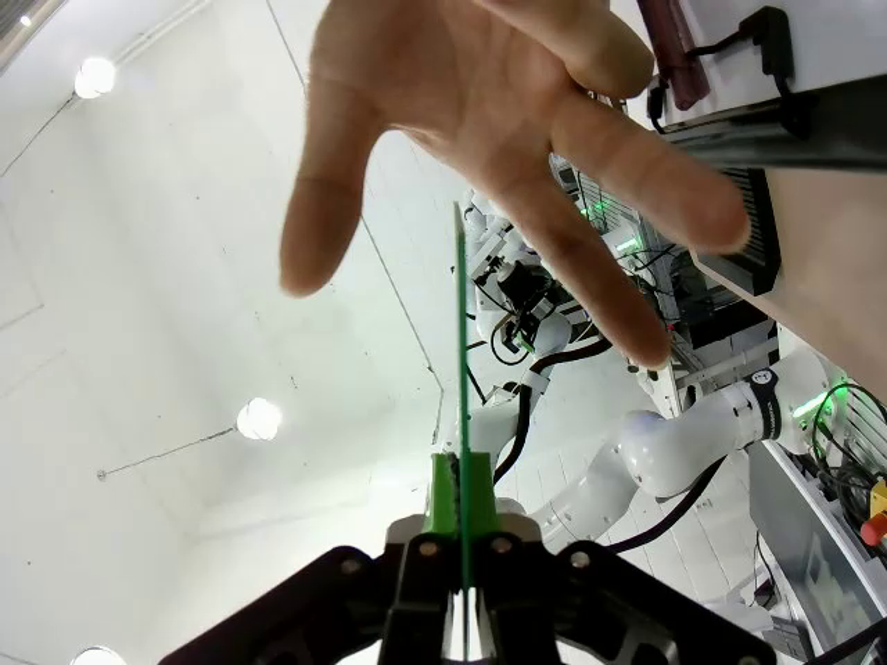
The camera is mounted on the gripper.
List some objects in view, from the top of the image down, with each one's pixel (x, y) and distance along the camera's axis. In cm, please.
- round ceiling lamp: [96, 76]; 251.0 cm
- round ceiling lamp: [261, 419]; 363.2 cm

